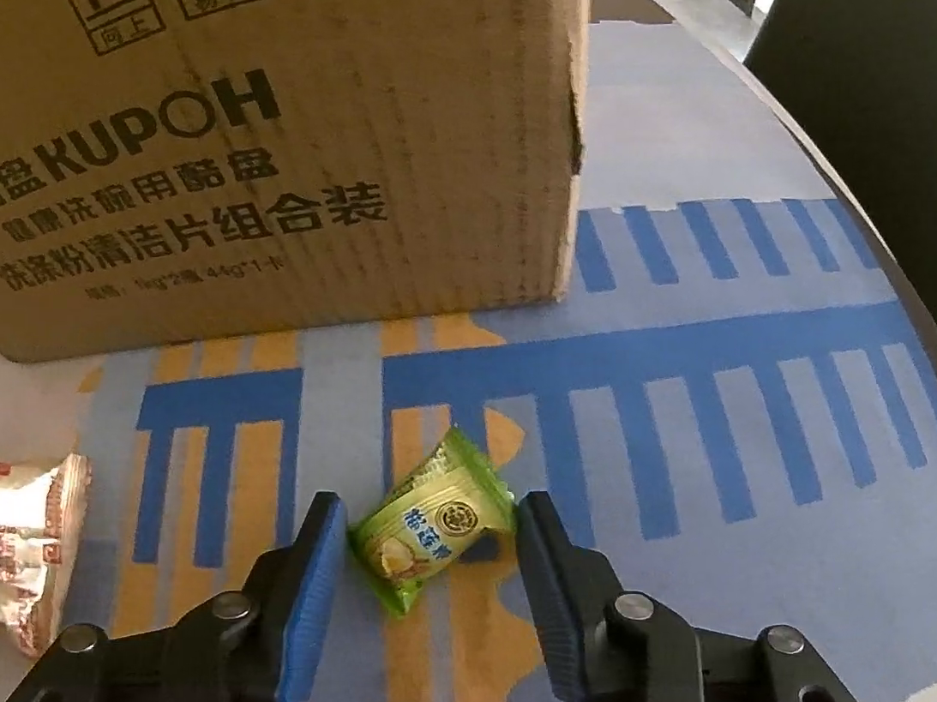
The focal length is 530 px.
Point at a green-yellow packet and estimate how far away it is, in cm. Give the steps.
Location: (454, 499)
Edge pixels: (364, 568), (494, 470)
Size in the image = √((494 - 364)² + (568 - 470)²) = 163 px
Real size ≈ 3.9 cm
Distance = focal length · real size / size in the image = 530 · 3.9 / 163 = 12.7 cm
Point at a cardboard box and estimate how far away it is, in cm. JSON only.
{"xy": [259, 69], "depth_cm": 8.5}
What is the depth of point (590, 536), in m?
0.123
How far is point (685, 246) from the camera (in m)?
0.166
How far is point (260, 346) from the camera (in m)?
0.169
